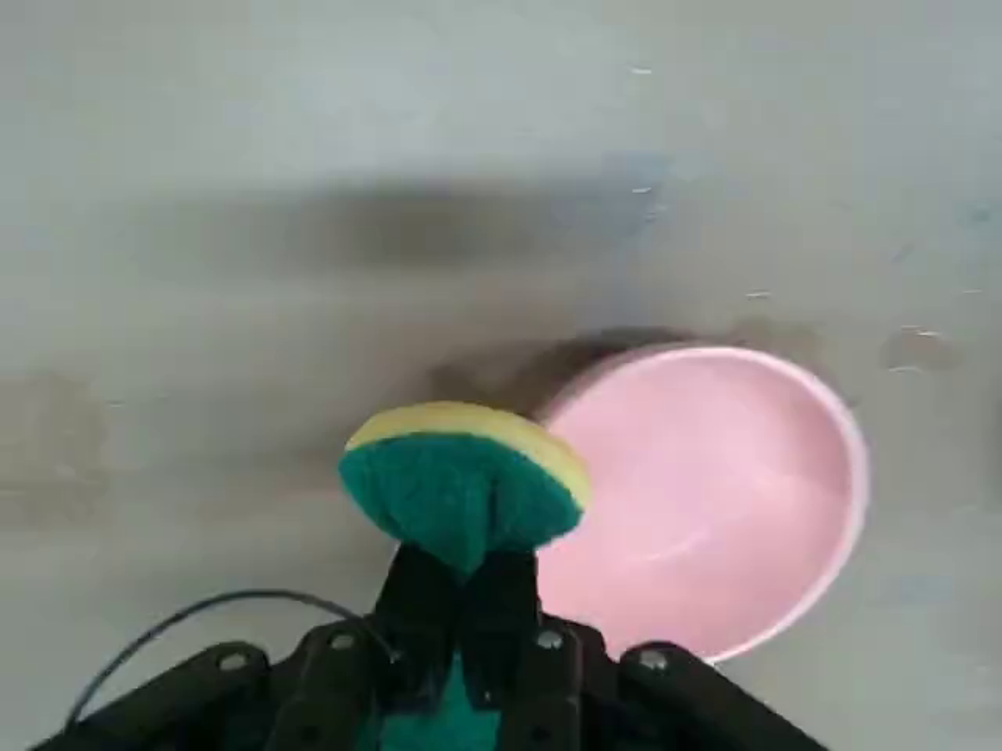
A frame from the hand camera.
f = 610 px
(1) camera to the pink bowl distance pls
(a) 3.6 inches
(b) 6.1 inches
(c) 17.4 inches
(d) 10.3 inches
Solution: (d) 10.3 inches
